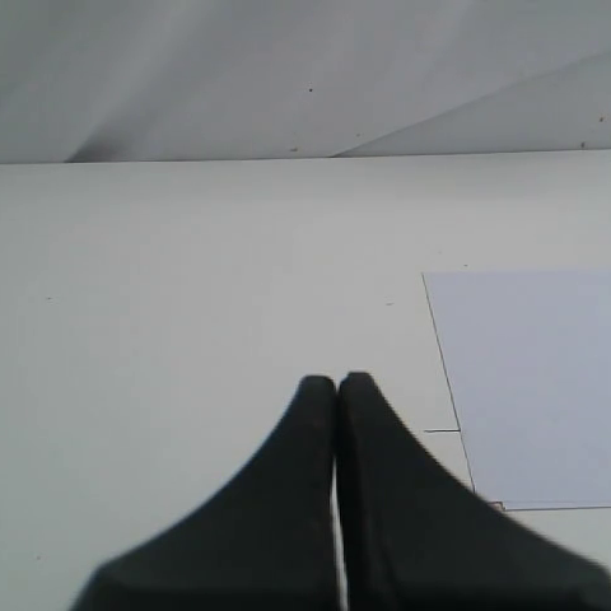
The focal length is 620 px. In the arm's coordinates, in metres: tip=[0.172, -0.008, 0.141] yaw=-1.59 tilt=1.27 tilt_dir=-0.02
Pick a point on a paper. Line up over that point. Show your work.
Paper: pixel (595, 381)
Where the gripper would land: below the image
Gap right in the image ≈ 0.162 m
Gap up in the image ≈ 0.195 m
Image right, in the arm's axes = (cos(yaw), sin(yaw)) = (cos(-1.59), sin(-1.59)) = (-0.019, -1.000)
Image up, in the arm's axes = (-sin(yaw), cos(yaw)) = (1.000, -0.019)
Move = gap right × image right + gap up × image up = 0.162 × (-0.019, -1.000) + 0.195 × (1.000, -0.019) = (0.192, -0.166) m
Goal = tip + move = (0.172, -0.008) + (0.192, -0.166) = (0.364, -0.174) m
Length of the move = √(0.192² + (-0.166)²) = 0.254 m
Lined up already (within 0.02 m)? 0.254 ≥ 0.02, so no
